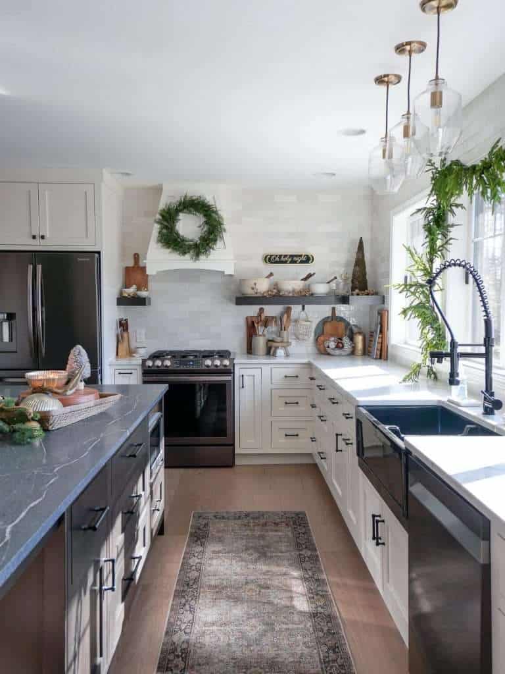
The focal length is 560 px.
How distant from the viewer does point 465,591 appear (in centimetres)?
140

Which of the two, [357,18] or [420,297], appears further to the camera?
[420,297]

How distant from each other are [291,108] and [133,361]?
2.58 m

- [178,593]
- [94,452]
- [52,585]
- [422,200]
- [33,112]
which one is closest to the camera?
[52,585]

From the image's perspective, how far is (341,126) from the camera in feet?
11.8

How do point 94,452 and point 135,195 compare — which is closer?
point 94,452

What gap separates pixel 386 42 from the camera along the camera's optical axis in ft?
7.98

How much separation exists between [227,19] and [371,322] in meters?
3.64

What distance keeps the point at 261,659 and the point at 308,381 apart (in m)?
2.88

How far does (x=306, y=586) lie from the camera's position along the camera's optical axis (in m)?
2.81

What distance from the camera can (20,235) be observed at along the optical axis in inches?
181

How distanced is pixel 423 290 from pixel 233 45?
177cm

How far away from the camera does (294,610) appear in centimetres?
259

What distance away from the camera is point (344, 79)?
284 centimetres

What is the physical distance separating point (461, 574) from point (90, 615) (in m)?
1.12

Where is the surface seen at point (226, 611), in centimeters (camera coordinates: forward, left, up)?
(259, 12, -128)

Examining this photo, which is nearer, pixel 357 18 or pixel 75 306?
pixel 357 18

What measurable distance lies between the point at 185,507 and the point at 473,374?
2.13 m

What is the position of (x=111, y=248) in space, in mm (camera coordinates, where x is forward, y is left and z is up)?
(4906, 1244, 780)

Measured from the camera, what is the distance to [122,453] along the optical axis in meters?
2.22

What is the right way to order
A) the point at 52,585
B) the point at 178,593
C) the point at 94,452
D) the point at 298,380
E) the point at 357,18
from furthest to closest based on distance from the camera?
the point at 298,380, the point at 178,593, the point at 357,18, the point at 94,452, the point at 52,585

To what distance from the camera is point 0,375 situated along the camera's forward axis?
4.59 meters

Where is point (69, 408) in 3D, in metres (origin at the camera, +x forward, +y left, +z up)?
(2.33, 0.77, -0.30)
